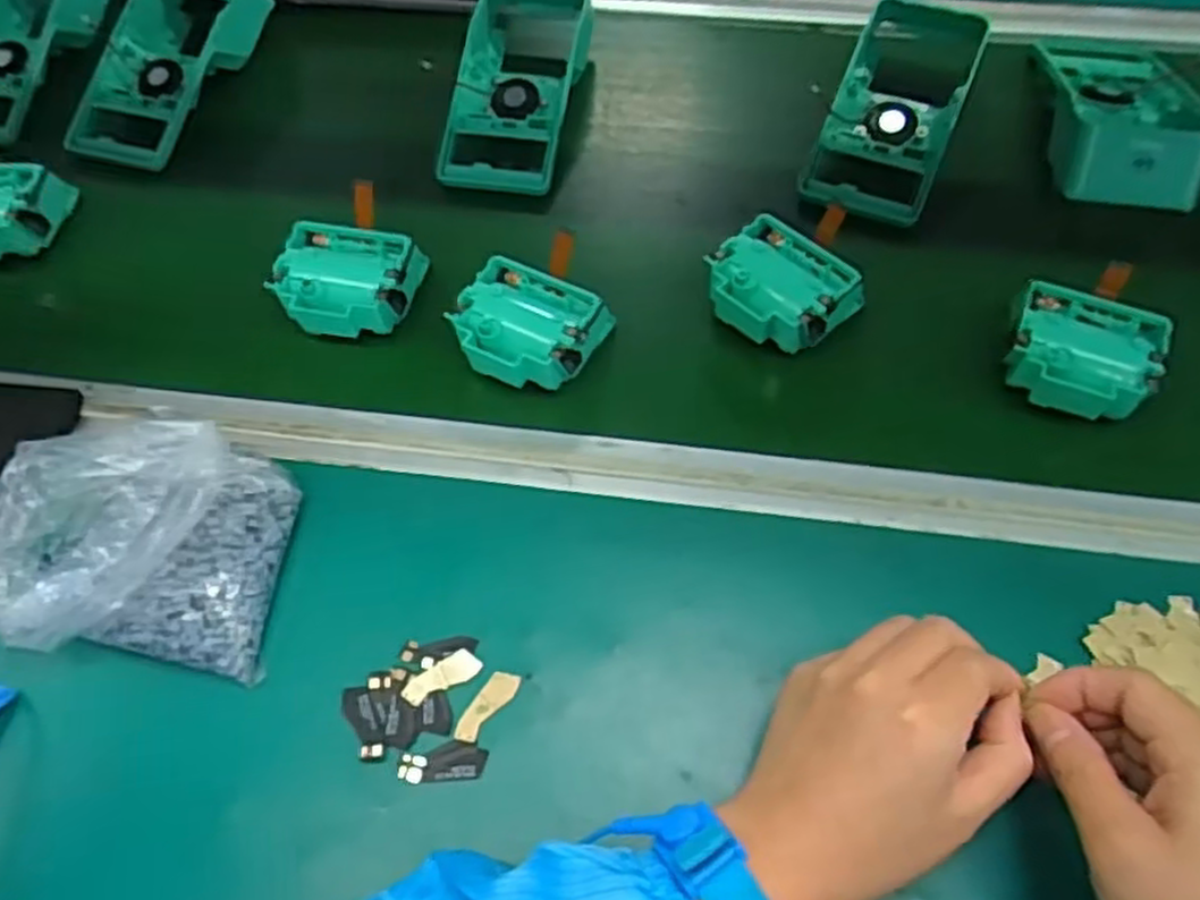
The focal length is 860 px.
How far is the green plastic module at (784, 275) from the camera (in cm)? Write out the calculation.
Edge pixels: (722, 241), (847, 321)
True size: about 8.6 cm
Apparent size = sqrt((847 - 722)^2 + (321 - 241)^2) = 148 px
Distance from the camera = focal length * true size / apparent size = 860 * 8.6 / 148 = 50.0 cm
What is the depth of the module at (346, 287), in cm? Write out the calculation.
Edge pixels: (264, 282), (422, 282)
True size: about 9.6 cm
Apparent size = 422 - 264 = 158 px
Distance from the camera = focal length * true size / apparent size = 860 * 9.6 / 158 = 52.3 cm
